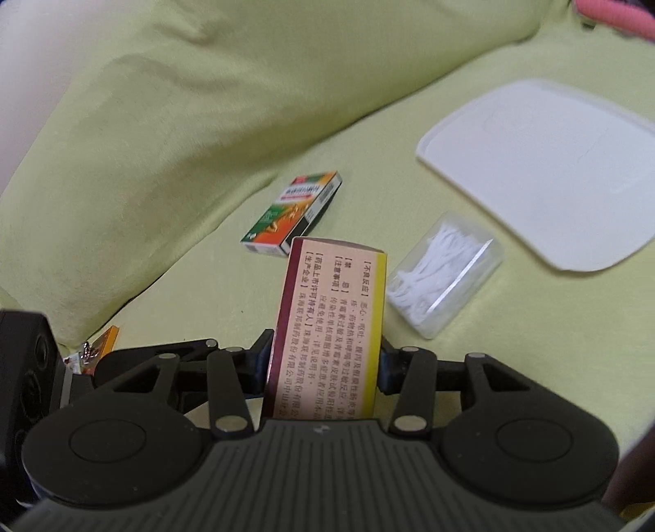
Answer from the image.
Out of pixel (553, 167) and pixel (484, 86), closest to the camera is pixel (553, 167).
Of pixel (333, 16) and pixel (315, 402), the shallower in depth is pixel (315, 402).
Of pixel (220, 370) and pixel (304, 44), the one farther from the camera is pixel (304, 44).
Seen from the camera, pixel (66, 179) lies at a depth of 0.417 metres.
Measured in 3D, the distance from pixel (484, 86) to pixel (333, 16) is 0.273 metres.
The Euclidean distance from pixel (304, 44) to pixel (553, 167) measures 0.427 metres.
